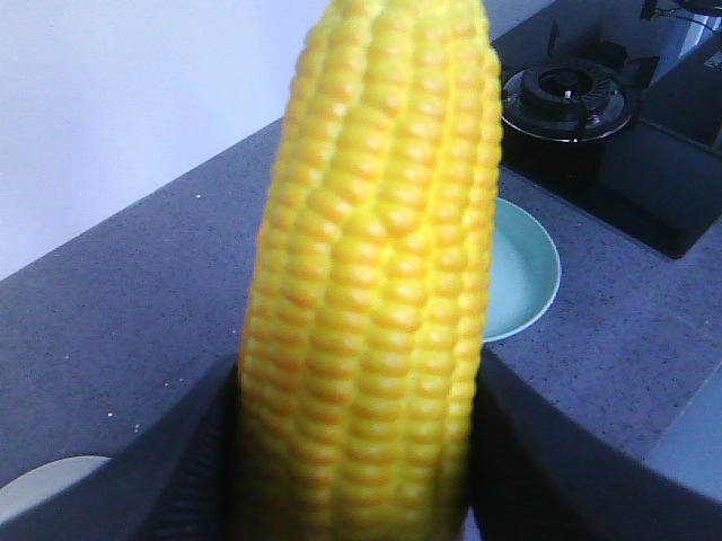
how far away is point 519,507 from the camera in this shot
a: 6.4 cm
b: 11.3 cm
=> a
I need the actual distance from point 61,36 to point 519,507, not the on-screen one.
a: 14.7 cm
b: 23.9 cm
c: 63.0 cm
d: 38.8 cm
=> c
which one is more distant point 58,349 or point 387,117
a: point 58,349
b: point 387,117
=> a
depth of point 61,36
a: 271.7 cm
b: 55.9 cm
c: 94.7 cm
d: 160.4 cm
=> b
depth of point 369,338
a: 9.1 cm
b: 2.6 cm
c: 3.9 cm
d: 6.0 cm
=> a
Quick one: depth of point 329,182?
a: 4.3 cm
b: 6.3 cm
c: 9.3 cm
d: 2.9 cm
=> c
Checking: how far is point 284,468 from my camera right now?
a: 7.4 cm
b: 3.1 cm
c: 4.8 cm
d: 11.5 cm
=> a
